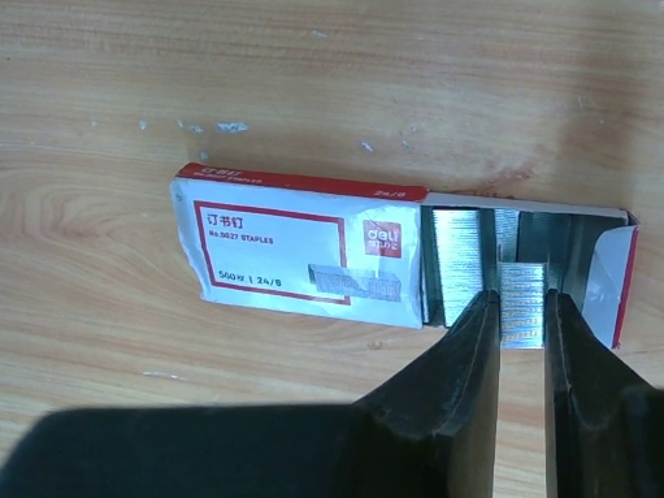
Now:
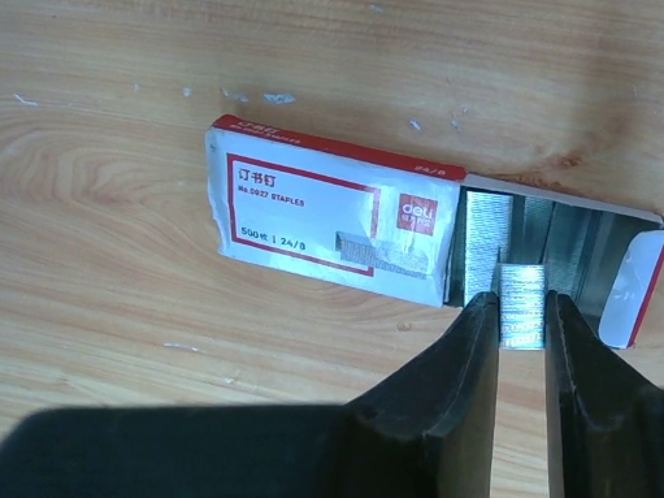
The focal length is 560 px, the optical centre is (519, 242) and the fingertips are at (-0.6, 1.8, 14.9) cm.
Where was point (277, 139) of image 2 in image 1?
[240, 181]
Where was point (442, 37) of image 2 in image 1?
[385, 58]
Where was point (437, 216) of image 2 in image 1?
[402, 238]
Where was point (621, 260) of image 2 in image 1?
[590, 264]
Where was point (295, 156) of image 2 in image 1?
[259, 196]
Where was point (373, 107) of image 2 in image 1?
[324, 131]
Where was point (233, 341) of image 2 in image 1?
[210, 367]
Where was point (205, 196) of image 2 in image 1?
[173, 232]
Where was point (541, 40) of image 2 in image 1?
[482, 57]
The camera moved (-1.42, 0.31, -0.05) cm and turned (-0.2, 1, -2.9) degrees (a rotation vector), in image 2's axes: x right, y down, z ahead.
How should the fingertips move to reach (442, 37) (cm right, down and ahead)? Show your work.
In image 1: (385, 58)
Lens distortion: small
With the camera's turn undone = (385, 58) rotated by (0.2, -1, 2.9) degrees = (384, 48)
Parallax in x = 384 - 442 = -58 px
Pixels from centre = 384 - 519 = -135 px
Depth = (focal length × move right - pixels from centre × move ahead) / parallax = (560 × (-1.42) - (-135) × (-0.05)) / (-58) = (-795.2 - 6.75) / (-58) = -801.95 / (-58) = 13.8 cm
Right of the camera = (x - centre x) × depth / focal length = (442 - 519) × 13.8 / 560 = -1.9 cm
Down from the camera = (y - centre y) × depth / focal length = (37 - 242) × 13.8 / 560 = -5.1 cm
Offset = (right, down, depth) - fingertips = (-1.9, -5.1, 13.8) - (-0.6, 1.8, 14.9) = (-1.3, -6.9, -1.1) cm
If I closed now, would that point be between the fingertips? no
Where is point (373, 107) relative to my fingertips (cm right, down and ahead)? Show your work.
In image 1: (324, 131)
Lens distortion: small
With the camera's turn undone = (324, 131) rotated by (0.2, -1, 2.9) degrees = (319, 118)
Parallax in x = 319 - 373 = -54 px
Pixels from centre = 319 - 519 = -200 px
Depth = (focal length × move right - pixels from centre × move ahead) / parallax = (560 × (-1.42) - (-200) × (-0.05)) / (-54) = (-795.2 - 10) / (-54) = -805.2 / (-54) = 14.9 cm
Right of the camera = (x - centre x) × depth / focal length = (373 - 519) × 14.9 / 560 = -3.9 cm
Down from the camera = (y - centre y) × depth / focal length = (107 - 242) × 14.9 / 560 = -3.6 cm
Offset = (right, down, depth) - fingertips = (-3.9, -3.6, 14.9) - (-0.6, 1.8, 14.9) = (-3.3, -5.4, 0.0) cm
If I closed now, would that point be between the fingertips? no
